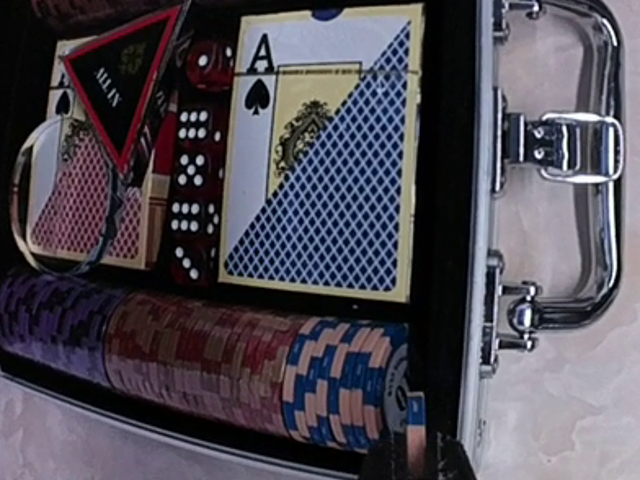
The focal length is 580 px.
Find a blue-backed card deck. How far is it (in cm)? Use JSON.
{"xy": [324, 131], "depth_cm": 17.4}
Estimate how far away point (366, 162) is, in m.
0.169
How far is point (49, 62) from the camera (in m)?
0.212
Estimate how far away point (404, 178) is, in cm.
16.6
